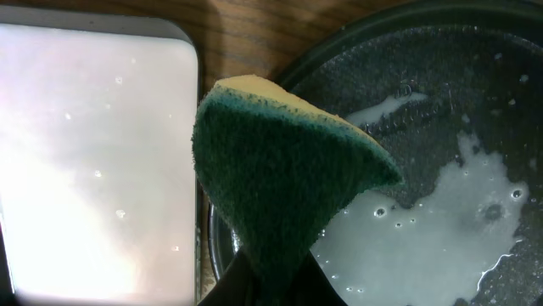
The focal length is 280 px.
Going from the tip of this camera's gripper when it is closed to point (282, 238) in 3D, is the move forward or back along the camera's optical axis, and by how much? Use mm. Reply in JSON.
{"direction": "back", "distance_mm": 24}

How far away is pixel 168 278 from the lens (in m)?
0.252

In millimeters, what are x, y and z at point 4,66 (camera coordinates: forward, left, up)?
(201, 198, 64)

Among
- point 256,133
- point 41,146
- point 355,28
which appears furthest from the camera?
point 41,146

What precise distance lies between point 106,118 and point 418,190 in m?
0.258

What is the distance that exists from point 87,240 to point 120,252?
29mm

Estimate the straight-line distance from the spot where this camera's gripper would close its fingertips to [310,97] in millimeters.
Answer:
139

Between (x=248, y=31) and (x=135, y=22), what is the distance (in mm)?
78

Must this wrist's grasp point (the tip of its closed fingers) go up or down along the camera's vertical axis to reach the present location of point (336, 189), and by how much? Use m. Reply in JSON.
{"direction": "up", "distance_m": 0.024}

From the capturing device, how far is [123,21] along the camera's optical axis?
0.189m

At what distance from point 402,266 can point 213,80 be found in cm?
23.1

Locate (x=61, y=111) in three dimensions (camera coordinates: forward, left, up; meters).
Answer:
(0.210, 0.163, 0.032)

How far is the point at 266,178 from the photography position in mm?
70

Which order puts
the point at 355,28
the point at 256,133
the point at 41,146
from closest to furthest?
1. the point at 256,133
2. the point at 355,28
3. the point at 41,146

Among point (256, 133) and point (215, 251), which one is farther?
point (215, 251)

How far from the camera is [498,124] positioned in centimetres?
21.4

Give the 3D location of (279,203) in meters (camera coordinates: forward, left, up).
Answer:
(0.070, -0.002, -0.013)

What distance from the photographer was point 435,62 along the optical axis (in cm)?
20.1

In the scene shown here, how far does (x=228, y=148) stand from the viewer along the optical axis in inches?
2.80

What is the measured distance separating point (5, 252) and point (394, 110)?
35.1 centimetres

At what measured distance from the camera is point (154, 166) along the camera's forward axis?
0.222 m

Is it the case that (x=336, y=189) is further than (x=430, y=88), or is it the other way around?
(x=430, y=88)

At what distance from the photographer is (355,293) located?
0.840 ft

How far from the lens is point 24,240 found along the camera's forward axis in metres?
0.240

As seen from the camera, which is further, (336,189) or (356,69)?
(356,69)

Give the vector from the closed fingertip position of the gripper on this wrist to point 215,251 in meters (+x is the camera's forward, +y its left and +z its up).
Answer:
(0.131, 0.047, -0.046)

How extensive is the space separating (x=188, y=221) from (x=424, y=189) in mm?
201
